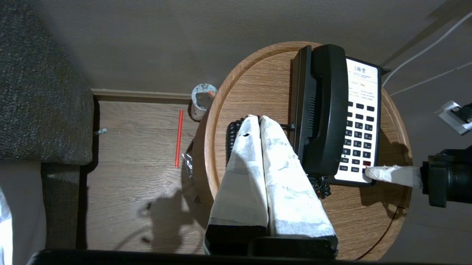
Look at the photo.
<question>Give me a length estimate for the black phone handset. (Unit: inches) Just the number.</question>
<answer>8.0</answer>
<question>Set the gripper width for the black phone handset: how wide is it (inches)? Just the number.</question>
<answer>3.3</answer>
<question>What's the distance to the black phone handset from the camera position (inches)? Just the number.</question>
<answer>14.1</answer>
